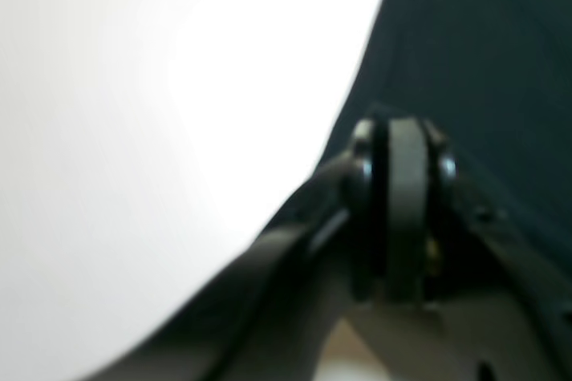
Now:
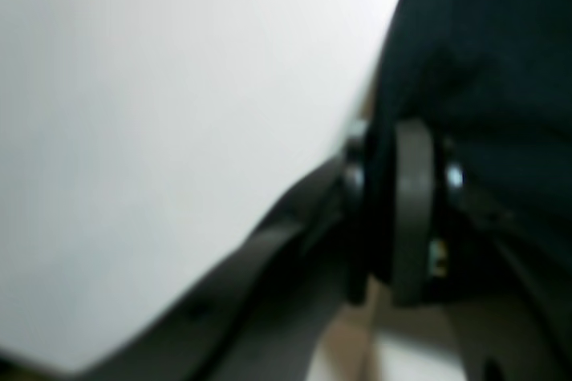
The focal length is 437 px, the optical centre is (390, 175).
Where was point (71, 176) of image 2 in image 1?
out of view
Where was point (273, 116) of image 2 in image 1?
out of view
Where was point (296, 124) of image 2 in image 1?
out of view
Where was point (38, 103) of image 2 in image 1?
out of view
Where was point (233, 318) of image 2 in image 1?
on the gripper
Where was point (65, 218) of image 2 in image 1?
out of view
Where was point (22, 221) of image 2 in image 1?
out of view
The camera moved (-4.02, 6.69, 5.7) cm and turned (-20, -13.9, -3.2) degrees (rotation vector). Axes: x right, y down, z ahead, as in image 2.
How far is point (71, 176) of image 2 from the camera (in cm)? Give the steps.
Match in image 1: out of view, so can't triangulate
Depth by eye: about 17.3 cm
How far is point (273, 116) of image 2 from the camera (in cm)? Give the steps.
Match in image 1: out of view, so can't triangulate
Depth by eye: about 17.7 cm
